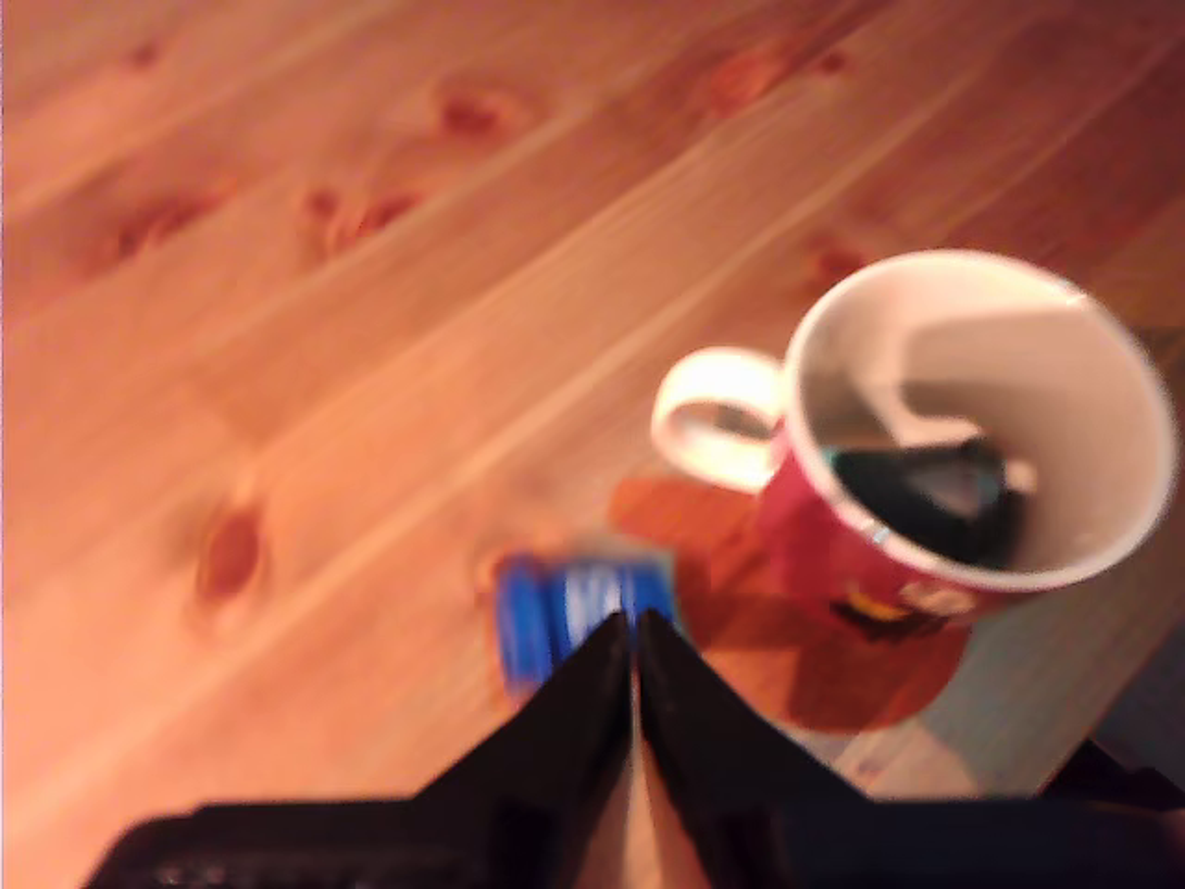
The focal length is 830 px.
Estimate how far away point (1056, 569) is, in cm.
17.3
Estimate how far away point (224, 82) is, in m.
0.332
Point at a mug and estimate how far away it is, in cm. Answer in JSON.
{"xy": [935, 347], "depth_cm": 21.9}
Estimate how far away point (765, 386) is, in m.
0.198
